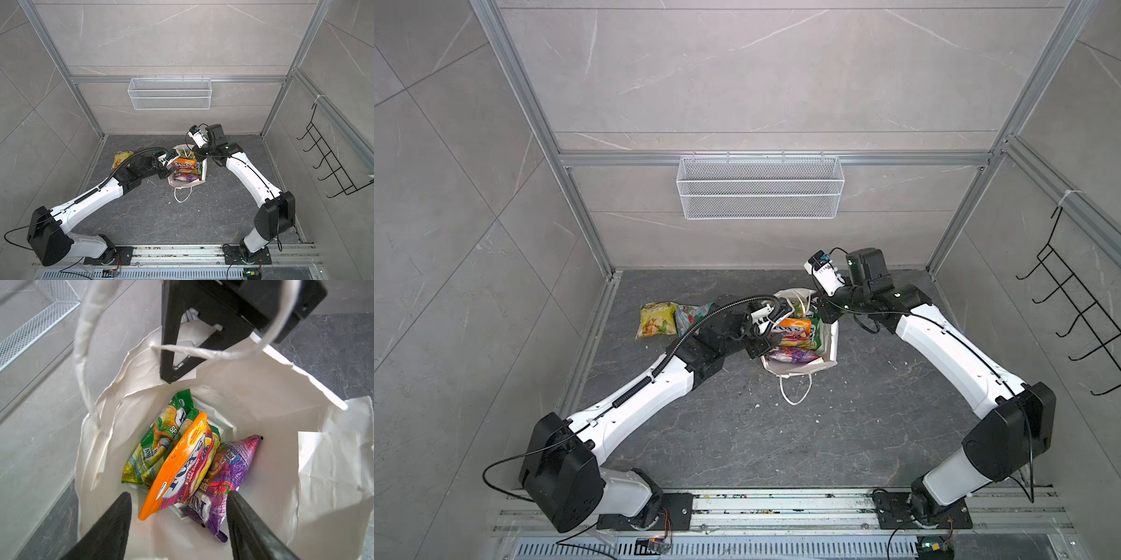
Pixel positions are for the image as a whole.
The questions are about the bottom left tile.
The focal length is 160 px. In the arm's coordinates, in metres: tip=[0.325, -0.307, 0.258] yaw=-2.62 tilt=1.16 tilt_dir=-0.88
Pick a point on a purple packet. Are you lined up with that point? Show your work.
Purple packet: pixel (229, 474)
Spot straight below the gripper: (218, 522)
Gap right in the picture: about 0.023 m
Gap up in the picture: about 0.047 m
Picture right, in the arm's axes = (cos(yaw), sin(yaw)) = (cos(-2.62), sin(-2.62)) = (-0.867, -0.498)
Picture up, in the arm's axes = (-sin(yaw), cos(yaw)) = (0.498, -0.867)
Move = gap right * picture right + gap up * picture up = 0.023 * (-0.867, -0.498) + 0.047 * (0.498, -0.867) = (0.003, -0.052) m
New position = tip + move = (0.325, -0.307) + (0.003, -0.052) = (0.328, -0.359) m
Length of the move = sqrt(0.003^2 + (-0.052)^2) = 0.052 m
Lined up (within 0.02 m)? 0.052 >= 0.02, so no
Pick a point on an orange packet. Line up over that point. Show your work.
Orange packet: pixel (183, 464)
Spot straight below the gripper: (218, 522)
Gap right in the picture: about -0.023 m
Gap up in the picture: about 0.049 m
Picture right, in the arm's axes = (cos(yaw), sin(yaw)) = (cos(-2.62), sin(-2.62)) = (-0.867, -0.498)
Picture up, in the arm's axes = (-sin(yaw), cos(yaw)) = (0.498, -0.867)
Move = gap right * picture right + gap up * picture up = -0.023 * (-0.867, -0.498) + 0.049 * (0.498, -0.867) = (0.044, -0.031) m
New position = tip + move = (0.325, -0.307) + (0.044, -0.031) = (0.369, -0.338) m
Length of the move = sqrt(0.044^2 + (-0.031)^2) = 0.054 m
Lined up before moving (within 0.02 m)? 0.054 >= 0.02, so no
